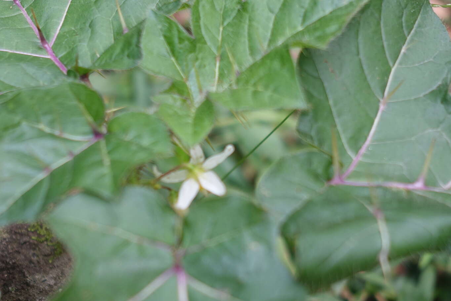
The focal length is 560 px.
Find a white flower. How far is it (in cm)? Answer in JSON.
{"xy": [197, 175], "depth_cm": 14.7}
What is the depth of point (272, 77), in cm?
13.3
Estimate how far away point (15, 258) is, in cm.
16.9
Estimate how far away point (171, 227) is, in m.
0.12
